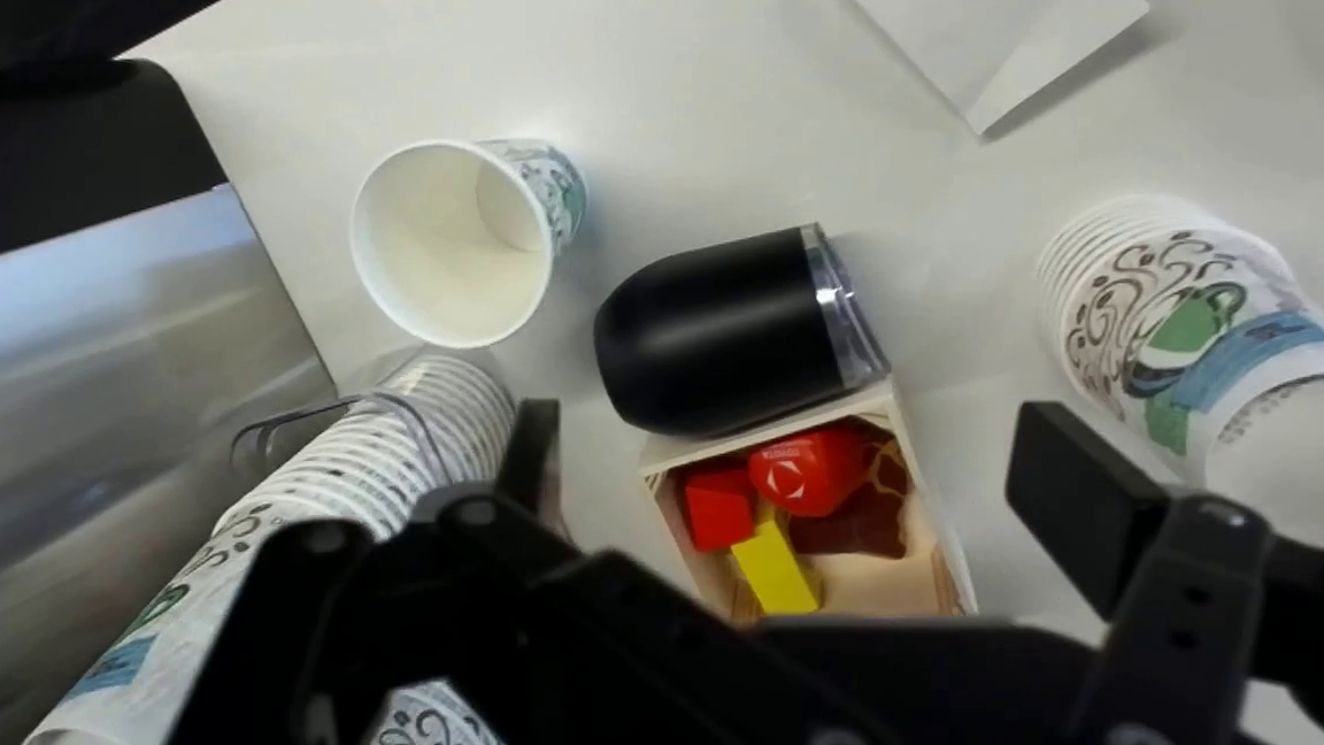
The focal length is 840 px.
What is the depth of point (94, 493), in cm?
37.7
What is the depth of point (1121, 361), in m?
0.311
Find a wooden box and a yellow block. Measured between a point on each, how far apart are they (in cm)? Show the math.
Wooden box: at (837, 409), depth ≈ 39.0 cm
Yellow block: at (772, 571), depth ≈ 46.3 cm
Gap in the image plane ≈ 9.7 cm
Depth gap = 46.3 - 39.0 = 7.3 cm
Distance = √(gap in the image plane² + depth gap²) = √(9.7² + 7.3²) = 12.1 cm
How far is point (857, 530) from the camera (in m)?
0.463
